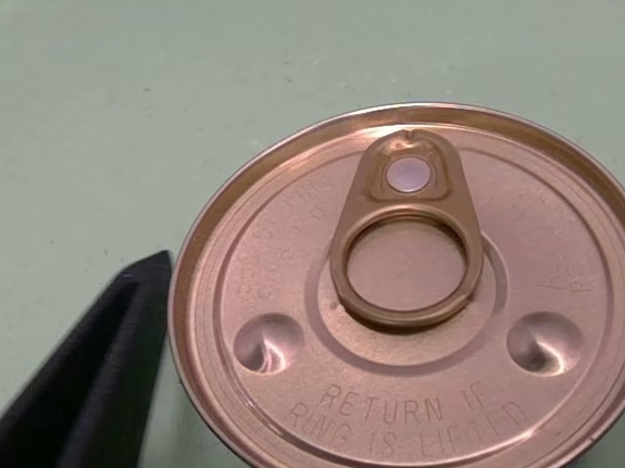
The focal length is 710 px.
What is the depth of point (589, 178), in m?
0.101
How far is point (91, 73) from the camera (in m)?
0.195
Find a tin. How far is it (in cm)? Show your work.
Pixel: (415, 310)
Endpoints: (219, 191), (600, 437)
Size in the image = sqrt((600 - 219)**2 + (437 - 191)**2) = 454 px
Real size ~ 6.5 cm
Distance = focal length * real size / size in the image = 710 * 6.5 / 454 = 10.2 cm
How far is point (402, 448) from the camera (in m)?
0.084
